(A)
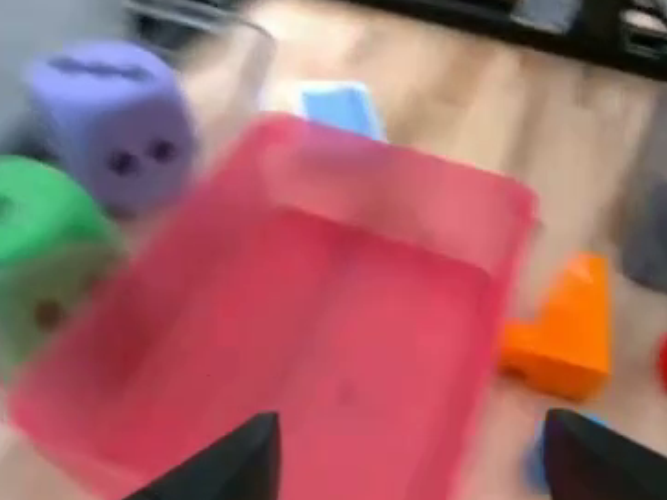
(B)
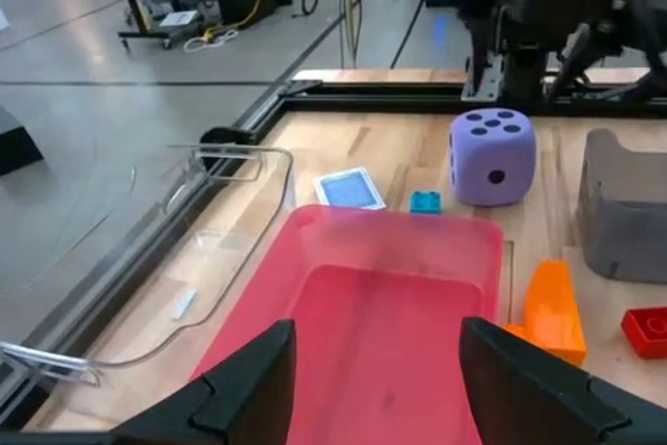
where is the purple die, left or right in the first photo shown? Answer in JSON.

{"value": "left"}

